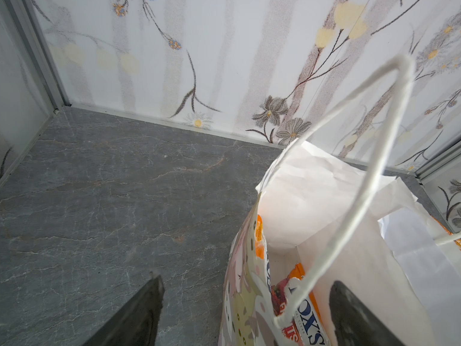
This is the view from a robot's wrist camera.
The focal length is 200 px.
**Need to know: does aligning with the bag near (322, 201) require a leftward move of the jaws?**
no

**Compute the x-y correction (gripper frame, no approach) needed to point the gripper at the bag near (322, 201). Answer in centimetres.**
right by 9.9, then down by 5.5

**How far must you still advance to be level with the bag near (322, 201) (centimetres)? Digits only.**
14.9

